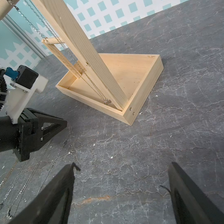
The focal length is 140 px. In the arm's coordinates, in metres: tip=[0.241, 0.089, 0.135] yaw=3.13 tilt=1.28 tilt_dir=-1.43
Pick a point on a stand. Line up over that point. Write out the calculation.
Stand: pixel (141, 88)
Spot straight below the gripper: (165, 207)
Offset right in the image ≈ 0.001 m
Offset up in the image ≈ 0.171 m
Image right, in the arm's axes = (cos(yaw), sin(yaw)) = (cos(3.13), sin(3.13)) = (-1.000, 0.012)
Image up, in the arm's axes = (-sin(yaw), cos(yaw)) = (-0.012, -1.000)
Move = offset right × image right + offset up × image up = 0.001 × (-1.000, 0.012) + 0.171 × (-0.012, -1.000) = (-0.003, -0.171) m
Goal = tip + move = (0.241, 0.089) + (-0.003, -0.171) = (0.238, -0.082) m
Distance to move = √((-0.003)² + (-0.171)²) = 0.171 m
Lined up already (within 0.02 m)? 0.171 ≥ 0.02, so no
